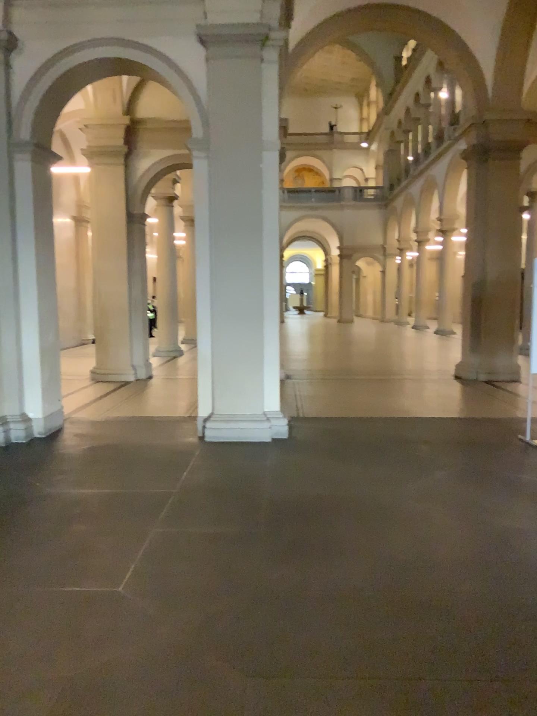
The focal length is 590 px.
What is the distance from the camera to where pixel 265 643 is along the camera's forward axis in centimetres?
262

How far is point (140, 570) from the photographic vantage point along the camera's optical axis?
130 inches

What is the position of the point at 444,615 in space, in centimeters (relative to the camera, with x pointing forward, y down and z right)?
(284, 127, 85)

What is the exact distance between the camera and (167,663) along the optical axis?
248cm

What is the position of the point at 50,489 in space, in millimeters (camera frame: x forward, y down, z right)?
(4652, 1096, -1707)

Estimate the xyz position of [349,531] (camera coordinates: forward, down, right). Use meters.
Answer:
(3.84, 1.18, 0.53)

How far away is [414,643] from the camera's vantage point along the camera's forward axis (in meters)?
2.62

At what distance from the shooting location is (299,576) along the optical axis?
3.23 m

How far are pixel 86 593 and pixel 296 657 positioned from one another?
119cm

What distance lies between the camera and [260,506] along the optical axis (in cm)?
432

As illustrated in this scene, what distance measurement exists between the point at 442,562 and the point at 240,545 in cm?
119

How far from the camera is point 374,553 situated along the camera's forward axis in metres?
3.51

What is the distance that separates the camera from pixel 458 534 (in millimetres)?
3785

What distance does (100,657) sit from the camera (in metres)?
2.52
